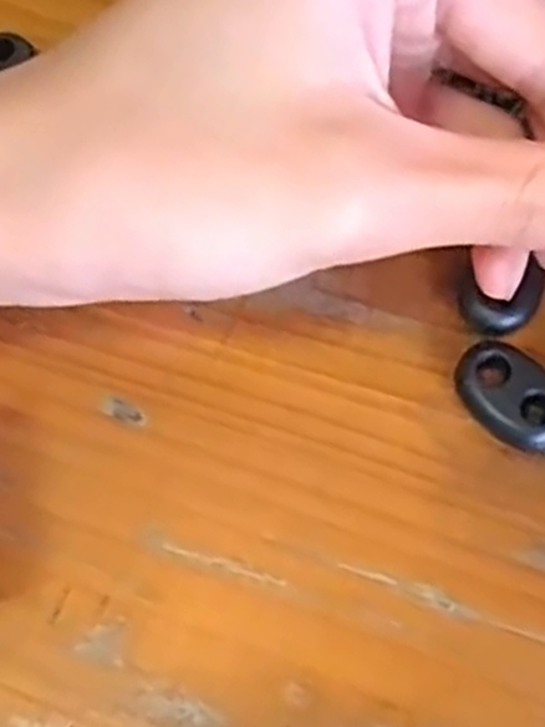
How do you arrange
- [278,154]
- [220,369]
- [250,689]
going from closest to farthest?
1. [278,154]
2. [250,689]
3. [220,369]

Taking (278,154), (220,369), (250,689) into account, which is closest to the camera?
(278,154)

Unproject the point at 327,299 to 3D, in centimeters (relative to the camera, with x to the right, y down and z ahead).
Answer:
(1.1, -1.3, 18.4)

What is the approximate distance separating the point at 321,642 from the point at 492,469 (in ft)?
0.14

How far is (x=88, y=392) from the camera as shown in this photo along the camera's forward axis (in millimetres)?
180

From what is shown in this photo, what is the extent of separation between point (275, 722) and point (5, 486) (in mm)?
62

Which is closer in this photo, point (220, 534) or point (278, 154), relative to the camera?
point (278, 154)

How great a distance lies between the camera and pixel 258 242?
134mm

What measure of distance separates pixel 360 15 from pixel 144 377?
8.1 centimetres

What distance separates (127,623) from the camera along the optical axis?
6.42 inches

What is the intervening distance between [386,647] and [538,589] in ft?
0.09

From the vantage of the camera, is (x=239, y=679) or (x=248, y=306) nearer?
(x=239, y=679)

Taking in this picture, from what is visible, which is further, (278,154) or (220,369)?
(220,369)

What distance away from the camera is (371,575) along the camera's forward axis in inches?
6.48

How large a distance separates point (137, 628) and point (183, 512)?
0.066ft

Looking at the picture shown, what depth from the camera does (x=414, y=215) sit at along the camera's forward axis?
5.32 inches

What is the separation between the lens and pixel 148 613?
16.3 centimetres

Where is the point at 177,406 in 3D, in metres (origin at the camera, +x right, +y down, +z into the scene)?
(-0.017, 0.008, 0.179)

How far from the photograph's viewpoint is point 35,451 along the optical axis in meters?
0.18

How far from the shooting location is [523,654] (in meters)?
0.16

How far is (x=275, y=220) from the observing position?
13.3cm

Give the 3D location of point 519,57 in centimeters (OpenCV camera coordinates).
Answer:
(3.9, -4.9, 14.6)

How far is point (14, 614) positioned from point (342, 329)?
0.07 m
